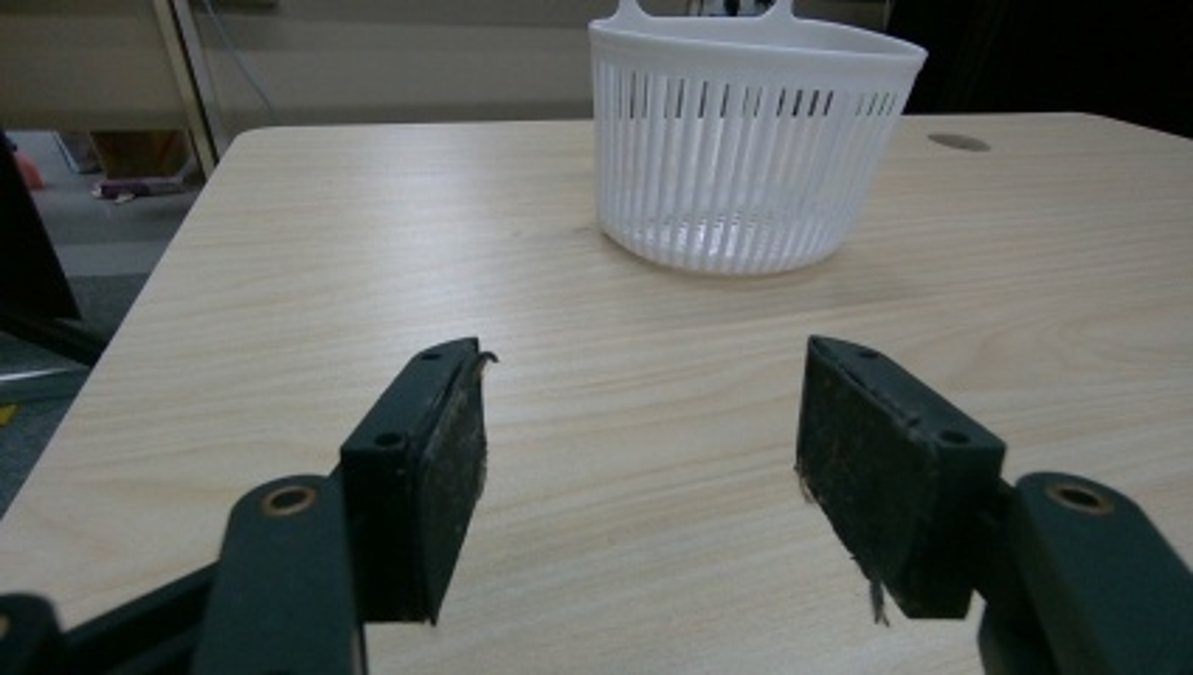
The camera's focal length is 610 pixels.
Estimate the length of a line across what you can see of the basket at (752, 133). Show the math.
True span: about 12.8 cm
Opposite edges: (595, 137), (890, 137)
Span in pixels = 890 - 595 = 295 px
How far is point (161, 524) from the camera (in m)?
0.150
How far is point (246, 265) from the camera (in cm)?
25.8
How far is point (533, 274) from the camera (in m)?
0.271
